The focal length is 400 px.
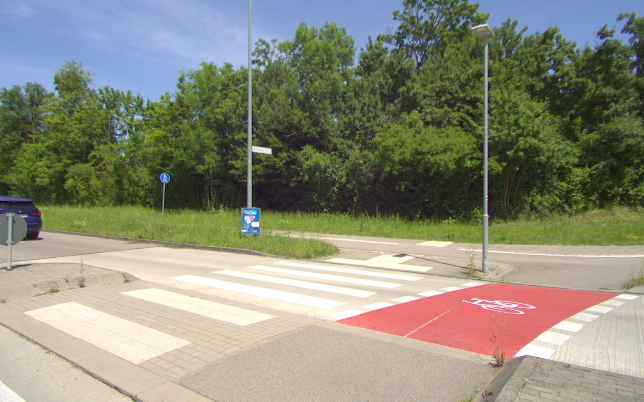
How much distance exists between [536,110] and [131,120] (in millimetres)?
41219

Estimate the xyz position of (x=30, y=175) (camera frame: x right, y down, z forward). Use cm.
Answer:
(-3485, -291, 4609)

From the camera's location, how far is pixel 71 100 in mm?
44510

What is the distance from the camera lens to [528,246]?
1321cm

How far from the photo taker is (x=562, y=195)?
744 inches

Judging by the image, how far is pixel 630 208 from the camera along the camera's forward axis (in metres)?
18.9

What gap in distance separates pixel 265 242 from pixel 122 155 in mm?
31840

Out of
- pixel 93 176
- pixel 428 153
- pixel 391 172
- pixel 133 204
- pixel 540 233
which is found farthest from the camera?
pixel 93 176

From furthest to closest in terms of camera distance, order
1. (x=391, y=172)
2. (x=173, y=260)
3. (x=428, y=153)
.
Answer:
(x=391, y=172)
(x=428, y=153)
(x=173, y=260)

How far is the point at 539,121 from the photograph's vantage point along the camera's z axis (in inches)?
712

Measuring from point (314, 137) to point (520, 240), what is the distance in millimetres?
12542

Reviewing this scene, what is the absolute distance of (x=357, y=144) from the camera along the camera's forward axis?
77.6 ft

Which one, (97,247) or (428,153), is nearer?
(97,247)

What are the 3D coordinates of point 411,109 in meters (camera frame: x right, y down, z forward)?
(5.06, -5.10, 23.32)

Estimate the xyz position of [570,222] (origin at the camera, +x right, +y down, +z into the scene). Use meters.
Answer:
(9.51, 0.79, 16.25)

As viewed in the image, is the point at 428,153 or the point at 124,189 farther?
the point at 124,189

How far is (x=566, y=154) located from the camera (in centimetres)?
1939

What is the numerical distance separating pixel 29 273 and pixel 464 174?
17243mm

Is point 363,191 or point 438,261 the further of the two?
point 363,191

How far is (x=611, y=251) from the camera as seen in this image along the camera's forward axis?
1250 cm

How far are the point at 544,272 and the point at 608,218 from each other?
1194 centimetres

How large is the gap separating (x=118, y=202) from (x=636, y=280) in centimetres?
3718

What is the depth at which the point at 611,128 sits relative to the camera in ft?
58.6
